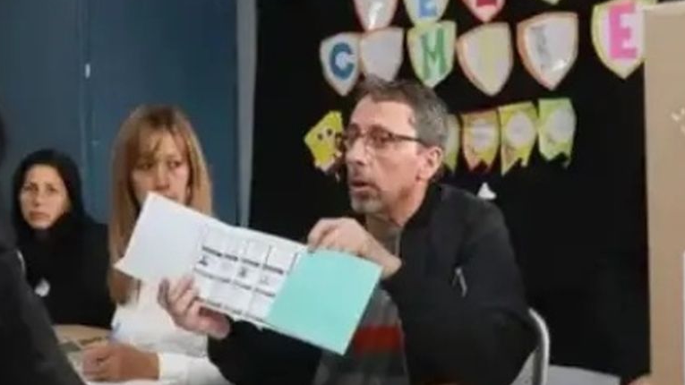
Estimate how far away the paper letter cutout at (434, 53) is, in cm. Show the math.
Edge pixels: (431, 21), (431, 87)
Actual size ≈ 18.9 cm
Size in the image = 87 - 21 = 66 px
Focal length ≈ 1150 px
Depth = focal length · actual size / size in the image = 1150 · 18.9 / 66 = 329.3 cm
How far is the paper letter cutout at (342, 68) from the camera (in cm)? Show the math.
Edge pixels: (340, 32), (342, 96)
Actual size ≈ 19.8 cm
Size in the image = √((342 - 340)² + (96 - 32)²) = 64 px
Depth = focal length · actual size / size in the image = 1150 · 19.8 / 64 = 355.8 cm
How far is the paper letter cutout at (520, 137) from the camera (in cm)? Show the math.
Edge pixels: (517, 102), (519, 166)
Actual size ≈ 16.9 cm
Size in the image = √((519 - 517)² + (166 - 102)²) = 64 px
Depth = focal length · actual size / size in the image = 1150 · 16.9 / 64 = 303.7 cm
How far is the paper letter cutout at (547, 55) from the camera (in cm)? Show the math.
Edge pixels: (549, 11), (548, 89)
Actual size ≈ 20.2 cm
Size in the image = √((549 - 548)² + (89 - 11)²) = 78 px
Depth = focal length · actual size / size in the image = 1150 · 20.2 / 78 = 297.8 cm
